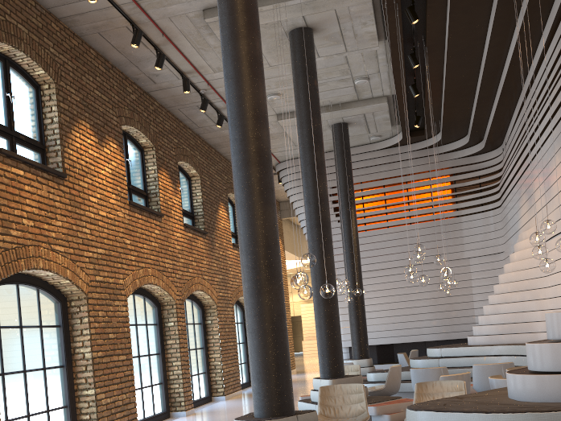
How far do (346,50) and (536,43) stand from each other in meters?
2.90

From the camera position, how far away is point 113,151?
11.6 m

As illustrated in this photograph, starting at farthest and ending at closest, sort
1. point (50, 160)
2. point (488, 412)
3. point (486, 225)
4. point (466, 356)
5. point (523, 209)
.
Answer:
1. point (486, 225)
2. point (523, 209)
3. point (466, 356)
4. point (50, 160)
5. point (488, 412)

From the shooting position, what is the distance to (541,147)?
38.4 ft

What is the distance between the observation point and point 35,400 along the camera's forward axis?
8.75 metres

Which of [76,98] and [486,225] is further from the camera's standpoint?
[486,225]

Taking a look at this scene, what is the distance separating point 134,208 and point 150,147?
1.89 meters

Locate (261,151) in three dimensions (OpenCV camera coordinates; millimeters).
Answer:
(-179, -518, 6559)

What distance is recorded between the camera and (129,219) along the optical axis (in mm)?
11841

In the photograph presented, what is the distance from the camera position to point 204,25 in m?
11.2

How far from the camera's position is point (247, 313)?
20.9ft

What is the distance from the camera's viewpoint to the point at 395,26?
1158 cm

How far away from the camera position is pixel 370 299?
62.4 feet

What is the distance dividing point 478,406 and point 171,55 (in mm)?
9205

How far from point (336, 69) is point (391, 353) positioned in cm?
890

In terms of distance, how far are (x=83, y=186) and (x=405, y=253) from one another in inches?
411

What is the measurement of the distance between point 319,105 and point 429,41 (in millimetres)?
2400

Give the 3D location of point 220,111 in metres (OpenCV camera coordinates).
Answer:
(-1.25, -2.03, 15.21)

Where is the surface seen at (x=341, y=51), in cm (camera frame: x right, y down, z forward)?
(99, -258, 1245)

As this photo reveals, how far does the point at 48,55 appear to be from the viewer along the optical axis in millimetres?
9894

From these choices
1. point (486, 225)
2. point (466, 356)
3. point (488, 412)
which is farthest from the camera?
point (486, 225)

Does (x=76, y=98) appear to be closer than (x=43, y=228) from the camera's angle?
No

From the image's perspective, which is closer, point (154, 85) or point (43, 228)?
point (43, 228)
